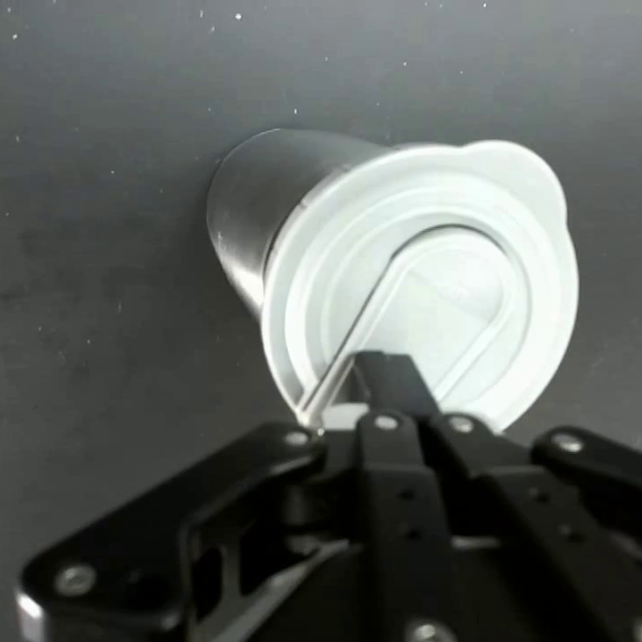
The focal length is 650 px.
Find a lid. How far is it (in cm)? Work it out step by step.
Position in the image: (422, 268)
Opposite edges: (265, 277), (577, 288)
Apparent span = √((577 - 265)² + (288 - 277)²) = 312 px
Actual span ≈ 8.6 cm
Distance from the camera = focal length × actual span / apparent span = 650 × 8.6 / 312 = 17.9 cm
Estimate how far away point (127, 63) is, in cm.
36.6
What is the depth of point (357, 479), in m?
0.11
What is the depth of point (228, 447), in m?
0.12
